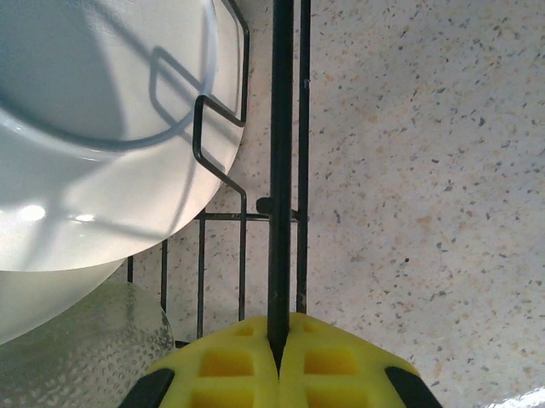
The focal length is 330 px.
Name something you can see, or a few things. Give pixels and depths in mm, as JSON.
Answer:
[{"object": "dish rack", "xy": [278, 128], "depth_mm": 74}]

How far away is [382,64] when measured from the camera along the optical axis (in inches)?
7.19

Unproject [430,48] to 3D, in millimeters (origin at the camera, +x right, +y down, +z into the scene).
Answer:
(83, -84, 175)

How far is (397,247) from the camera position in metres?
0.177

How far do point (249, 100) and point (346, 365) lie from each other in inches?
6.86

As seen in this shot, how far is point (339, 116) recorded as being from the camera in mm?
190

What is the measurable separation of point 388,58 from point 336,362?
0.167 meters

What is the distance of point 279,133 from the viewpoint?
0.241 feet

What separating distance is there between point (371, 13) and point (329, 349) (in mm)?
186

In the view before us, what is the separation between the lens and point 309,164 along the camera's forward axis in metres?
0.194

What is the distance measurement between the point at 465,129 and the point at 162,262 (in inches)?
7.83

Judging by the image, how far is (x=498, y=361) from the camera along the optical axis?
16.0 centimetres

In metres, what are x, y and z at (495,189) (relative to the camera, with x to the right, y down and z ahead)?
(0.109, -0.009, 0.163)

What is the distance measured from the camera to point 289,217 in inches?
2.89

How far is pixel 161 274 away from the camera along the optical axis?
8.94 inches

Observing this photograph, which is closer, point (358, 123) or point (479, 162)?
point (479, 162)

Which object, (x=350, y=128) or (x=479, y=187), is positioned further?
(x=350, y=128)

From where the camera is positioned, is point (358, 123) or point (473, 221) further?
point (358, 123)
